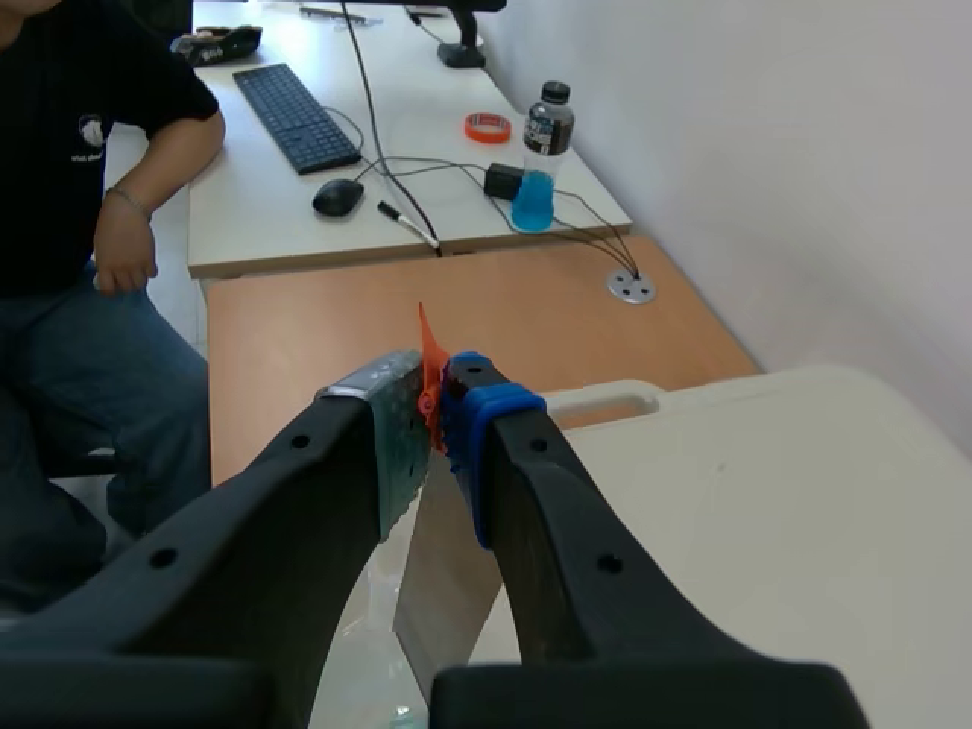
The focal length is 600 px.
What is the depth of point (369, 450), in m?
0.10
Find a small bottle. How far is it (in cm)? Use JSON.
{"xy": [549, 135], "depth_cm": 83.7}
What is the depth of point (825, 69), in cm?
64.8
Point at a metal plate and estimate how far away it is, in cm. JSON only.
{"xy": [632, 289], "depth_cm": 89.5}
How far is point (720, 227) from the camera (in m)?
0.85
